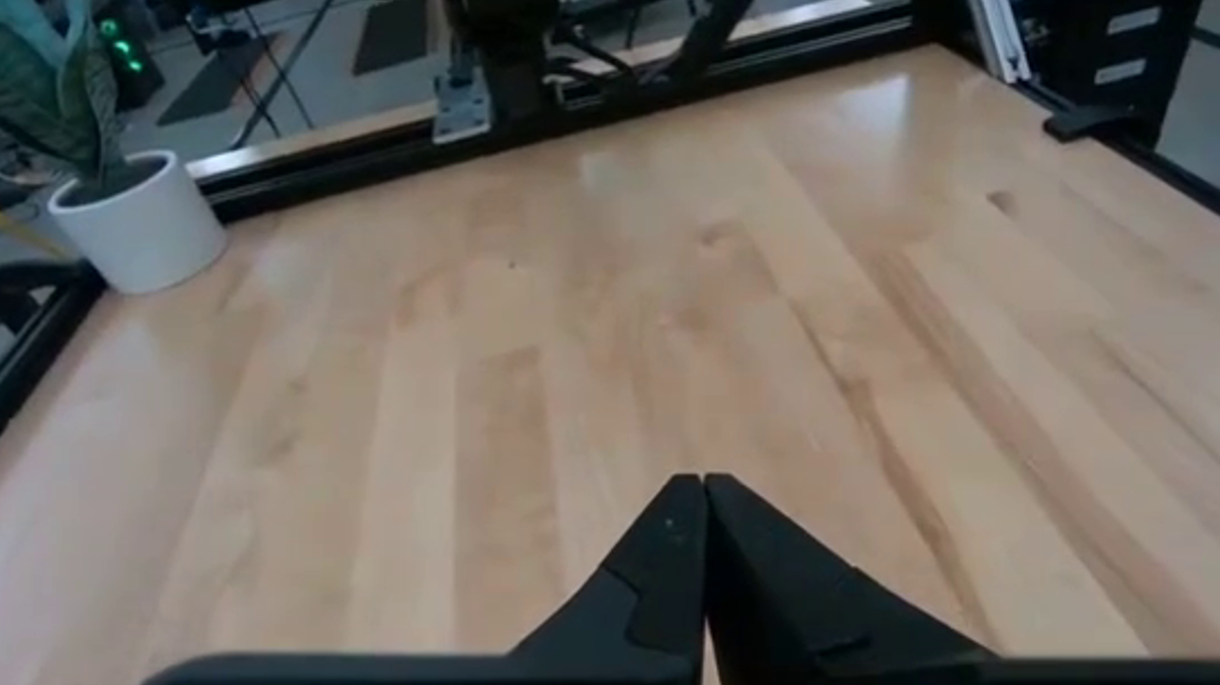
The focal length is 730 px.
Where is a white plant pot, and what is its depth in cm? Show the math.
Position in the image: (149, 236)
Opposite edges: (87, 257), (197, 186)
Span in the image = √((197 - 87)² + (257 - 186)²) = 131 px
True span ≈ 9.5 cm
Distance = focal length × true span / span in the image = 730 × 9.5 / 131 = 52.9 cm
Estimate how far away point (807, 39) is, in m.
0.668
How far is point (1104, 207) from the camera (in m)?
0.415
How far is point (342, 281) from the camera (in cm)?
52.4
